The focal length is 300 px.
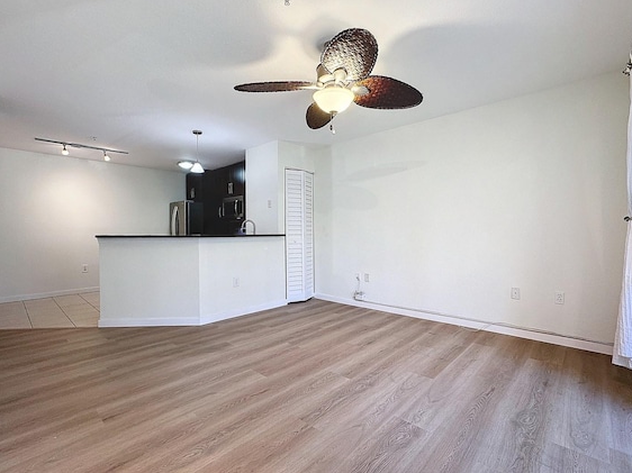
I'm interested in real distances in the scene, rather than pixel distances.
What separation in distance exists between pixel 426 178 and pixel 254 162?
2.58 m

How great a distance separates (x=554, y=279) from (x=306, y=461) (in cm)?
271

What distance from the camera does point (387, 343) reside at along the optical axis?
289 cm

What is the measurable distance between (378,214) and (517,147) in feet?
5.58

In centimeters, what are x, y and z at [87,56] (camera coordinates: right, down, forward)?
(-166, -131, 221)

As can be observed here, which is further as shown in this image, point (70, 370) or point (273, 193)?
point (273, 193)

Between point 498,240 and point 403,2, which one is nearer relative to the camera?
point 403,2

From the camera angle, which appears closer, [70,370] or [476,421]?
[476,421]

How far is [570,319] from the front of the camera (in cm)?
269

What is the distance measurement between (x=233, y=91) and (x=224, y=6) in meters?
1.09

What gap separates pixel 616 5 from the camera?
1.69 metres

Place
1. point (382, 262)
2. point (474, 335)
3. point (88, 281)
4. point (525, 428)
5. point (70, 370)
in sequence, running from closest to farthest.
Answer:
point (525, 428) → point (70, 370) → point (474, 335) → point (382, 262) → point (88, 281)

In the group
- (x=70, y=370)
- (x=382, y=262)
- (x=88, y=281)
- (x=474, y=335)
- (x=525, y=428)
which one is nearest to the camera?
(x=525, y=428)

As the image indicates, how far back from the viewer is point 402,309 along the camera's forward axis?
3.84m

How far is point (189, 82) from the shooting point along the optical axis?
102 inches

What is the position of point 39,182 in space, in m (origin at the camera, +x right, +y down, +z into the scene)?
(-4.55, -0.89, 5.05)

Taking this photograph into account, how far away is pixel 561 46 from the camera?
2.08 meters

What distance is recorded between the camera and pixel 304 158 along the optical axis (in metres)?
4.65

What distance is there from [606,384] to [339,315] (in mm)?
2498

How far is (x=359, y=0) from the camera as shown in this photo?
165 centimetres

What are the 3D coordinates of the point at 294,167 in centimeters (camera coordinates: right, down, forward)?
(-32, -103, 452)

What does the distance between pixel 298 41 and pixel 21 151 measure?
17.6ft

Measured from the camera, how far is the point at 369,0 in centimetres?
165
